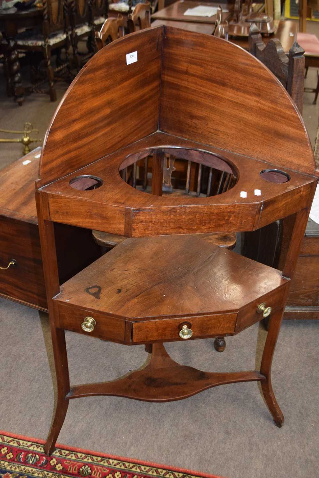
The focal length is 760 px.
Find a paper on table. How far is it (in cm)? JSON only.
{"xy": [202, 11], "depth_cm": 441.8}
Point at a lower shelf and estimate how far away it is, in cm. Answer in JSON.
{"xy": [163, 381], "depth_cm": 236.0}
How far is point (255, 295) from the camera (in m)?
2.12
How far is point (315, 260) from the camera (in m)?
2.52
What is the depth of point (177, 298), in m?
2.12
